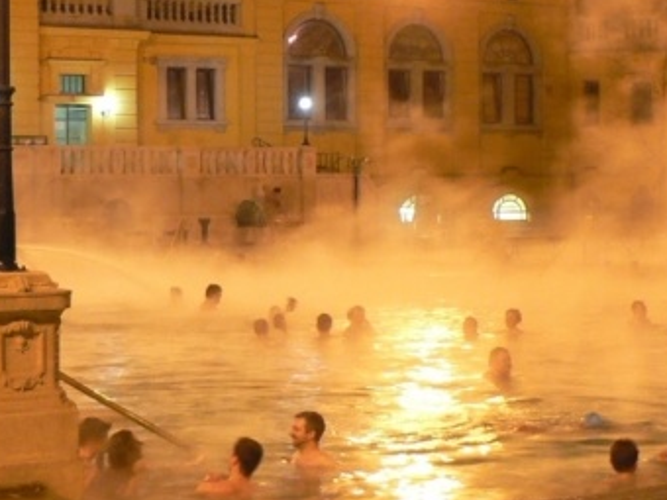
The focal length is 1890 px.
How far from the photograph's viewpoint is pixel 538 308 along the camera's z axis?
29.8 m

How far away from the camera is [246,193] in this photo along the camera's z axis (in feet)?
156

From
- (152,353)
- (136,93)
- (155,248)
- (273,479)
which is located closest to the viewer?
(273,479)

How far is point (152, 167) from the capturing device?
151ft

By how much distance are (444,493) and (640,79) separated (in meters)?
42.7

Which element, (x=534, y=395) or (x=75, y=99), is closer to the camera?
(x=534, y=395)

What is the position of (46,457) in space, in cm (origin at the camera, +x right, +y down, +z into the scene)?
(-163, 118, 1089)

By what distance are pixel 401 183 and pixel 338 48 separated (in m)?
4.30

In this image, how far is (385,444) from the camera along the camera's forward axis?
52.0ft

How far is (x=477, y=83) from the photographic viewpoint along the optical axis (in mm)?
57193

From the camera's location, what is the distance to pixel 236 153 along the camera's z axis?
4749 centimetres

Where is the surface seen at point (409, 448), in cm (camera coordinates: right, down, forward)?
(62, 164, 1562)

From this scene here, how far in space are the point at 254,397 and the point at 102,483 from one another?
253 inches

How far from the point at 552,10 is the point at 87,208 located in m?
19.8

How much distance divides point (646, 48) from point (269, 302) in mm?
24804

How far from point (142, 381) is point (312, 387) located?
6.45ft

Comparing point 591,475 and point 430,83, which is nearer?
point 591,475

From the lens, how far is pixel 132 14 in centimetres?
4958

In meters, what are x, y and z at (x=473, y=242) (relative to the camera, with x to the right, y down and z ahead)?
(3.35, -0.19, 44.97)

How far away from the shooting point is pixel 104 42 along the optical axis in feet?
161

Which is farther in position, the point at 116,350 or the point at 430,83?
the point at 430,83

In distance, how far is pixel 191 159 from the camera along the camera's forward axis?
153ft

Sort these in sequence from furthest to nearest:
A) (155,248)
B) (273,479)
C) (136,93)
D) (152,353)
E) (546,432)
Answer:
(136,93) → (155,248) → (152,353) → (546,432) → (273,479)
